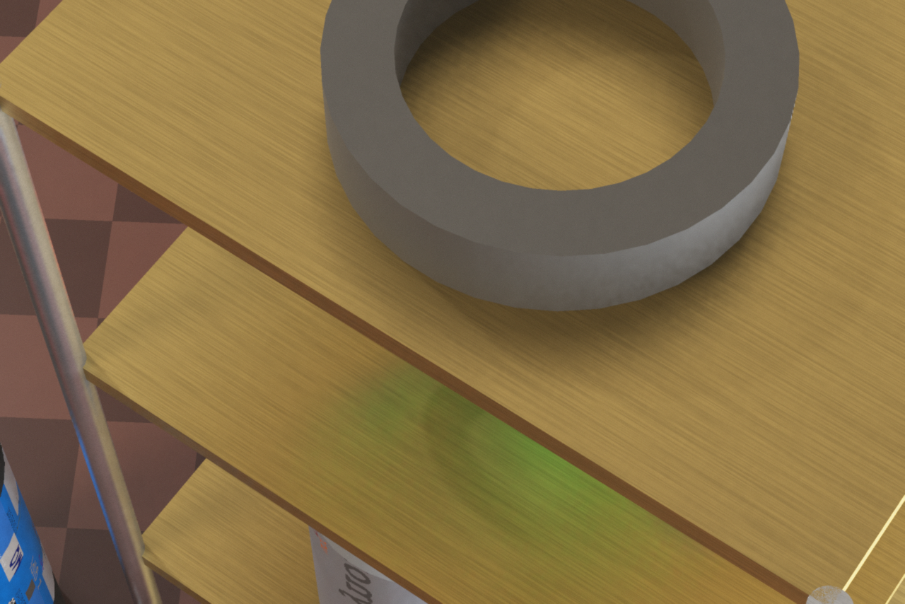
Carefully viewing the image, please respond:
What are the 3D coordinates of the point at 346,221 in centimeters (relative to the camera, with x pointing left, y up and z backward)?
(2.5, 1.9, -51.0)

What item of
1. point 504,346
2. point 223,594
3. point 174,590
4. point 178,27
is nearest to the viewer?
point 504,346

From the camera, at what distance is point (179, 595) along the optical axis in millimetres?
919

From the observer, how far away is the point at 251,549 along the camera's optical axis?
77.0 cm

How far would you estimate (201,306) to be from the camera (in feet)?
2.163

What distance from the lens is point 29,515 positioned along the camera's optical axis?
83.4 cm

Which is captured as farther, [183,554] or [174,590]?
[174,590]

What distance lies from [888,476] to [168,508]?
36.0 cm

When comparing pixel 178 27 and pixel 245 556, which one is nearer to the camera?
pixel 178 27

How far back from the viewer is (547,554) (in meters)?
0.619

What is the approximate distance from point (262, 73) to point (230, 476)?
0.281 m

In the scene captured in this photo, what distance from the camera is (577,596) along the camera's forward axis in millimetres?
612

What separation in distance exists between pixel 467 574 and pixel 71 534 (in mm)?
358

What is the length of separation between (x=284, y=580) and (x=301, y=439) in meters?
0.140

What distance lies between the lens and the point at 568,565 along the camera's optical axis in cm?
61.7

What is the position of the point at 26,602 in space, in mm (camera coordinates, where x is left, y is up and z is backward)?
(162, -114, -838)

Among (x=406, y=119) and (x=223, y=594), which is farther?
(x=223, y=594)

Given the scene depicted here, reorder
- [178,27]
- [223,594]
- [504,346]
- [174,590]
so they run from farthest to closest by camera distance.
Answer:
[174,590]
[223,594]
[178,27]
[504,346]

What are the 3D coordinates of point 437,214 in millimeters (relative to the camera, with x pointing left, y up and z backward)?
(3, 19, -483)

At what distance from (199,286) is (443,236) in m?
0.195

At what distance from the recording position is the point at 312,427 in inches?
25.15

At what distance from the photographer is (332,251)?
50.6 cm

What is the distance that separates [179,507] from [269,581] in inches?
1.72
